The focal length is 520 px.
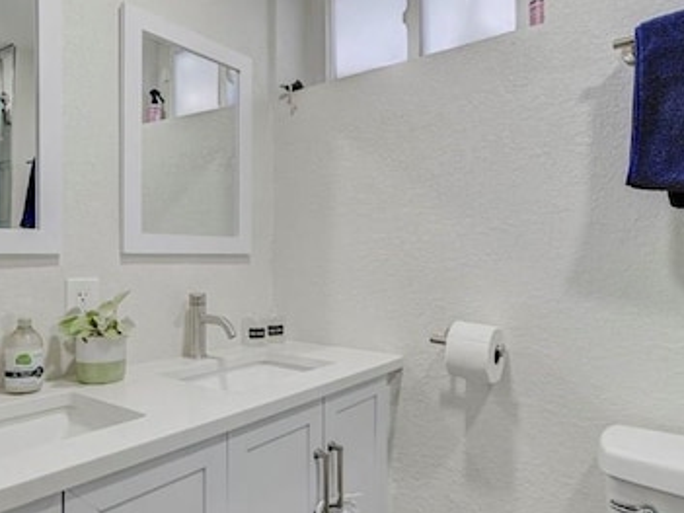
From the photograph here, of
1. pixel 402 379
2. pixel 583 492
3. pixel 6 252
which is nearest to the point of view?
pixel 6 252

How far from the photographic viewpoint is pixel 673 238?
4.14 ft

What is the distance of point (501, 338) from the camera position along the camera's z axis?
1.44 metres

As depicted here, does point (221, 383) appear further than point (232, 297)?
No

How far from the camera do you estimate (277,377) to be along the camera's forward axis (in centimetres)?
154

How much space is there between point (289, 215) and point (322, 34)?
2.45 feet

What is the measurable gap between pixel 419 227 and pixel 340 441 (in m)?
0.66

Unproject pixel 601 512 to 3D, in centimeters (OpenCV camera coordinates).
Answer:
(61, 61, 131)

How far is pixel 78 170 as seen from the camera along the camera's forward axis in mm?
1248

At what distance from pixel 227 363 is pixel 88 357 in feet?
1.49

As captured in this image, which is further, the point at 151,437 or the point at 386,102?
the point at 386,102

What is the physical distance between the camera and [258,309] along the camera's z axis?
1824 millimetres

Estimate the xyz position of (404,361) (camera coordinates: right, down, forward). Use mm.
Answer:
(178, 320, 1595)

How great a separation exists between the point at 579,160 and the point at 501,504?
0.91 m

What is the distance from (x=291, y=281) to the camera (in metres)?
1.84

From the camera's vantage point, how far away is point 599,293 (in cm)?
133

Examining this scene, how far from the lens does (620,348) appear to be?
1.31 meters

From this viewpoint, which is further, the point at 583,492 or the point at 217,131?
the point at 217,131

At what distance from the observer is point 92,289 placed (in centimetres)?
126

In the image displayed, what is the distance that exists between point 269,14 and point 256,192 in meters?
0.65

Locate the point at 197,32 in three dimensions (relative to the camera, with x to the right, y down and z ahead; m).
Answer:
(-0.46, -0.70, 1.61)

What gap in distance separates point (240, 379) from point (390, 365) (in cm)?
45

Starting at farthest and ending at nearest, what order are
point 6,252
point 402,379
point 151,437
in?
point 402,379, point 6,252, point 151,437
